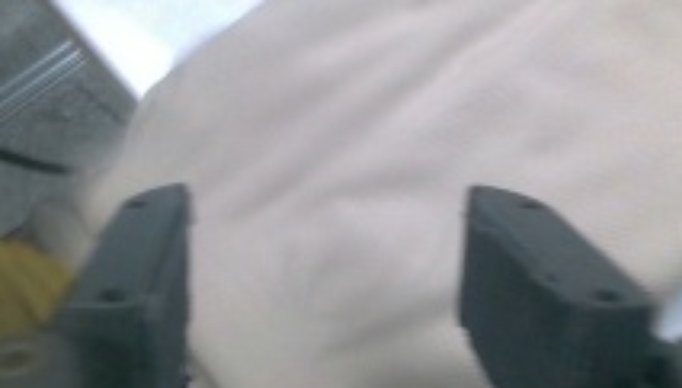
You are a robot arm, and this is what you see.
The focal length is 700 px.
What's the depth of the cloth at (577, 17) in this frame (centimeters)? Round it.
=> 22 cm
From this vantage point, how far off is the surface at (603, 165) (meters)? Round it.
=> 0.19 m
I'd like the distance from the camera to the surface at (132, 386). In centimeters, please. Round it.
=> 7 cm
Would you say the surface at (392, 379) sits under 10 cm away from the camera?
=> no
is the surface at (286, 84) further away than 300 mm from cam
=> no
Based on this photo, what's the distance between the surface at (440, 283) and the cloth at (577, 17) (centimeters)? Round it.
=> 10 cm
